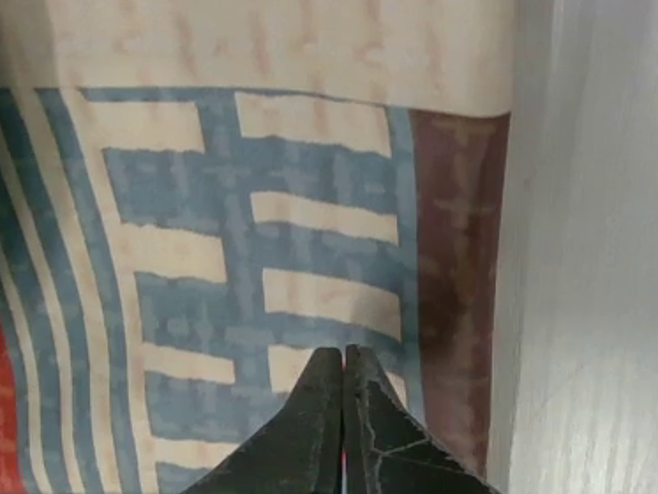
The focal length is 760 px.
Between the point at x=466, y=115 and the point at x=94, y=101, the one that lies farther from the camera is the point at x=94, y=101.
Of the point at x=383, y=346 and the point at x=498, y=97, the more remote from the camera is the point at x=383, y=346.
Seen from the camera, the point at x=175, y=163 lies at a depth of 15 cm.
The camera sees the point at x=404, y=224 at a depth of 14 cm.
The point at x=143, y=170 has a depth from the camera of 16 cm.
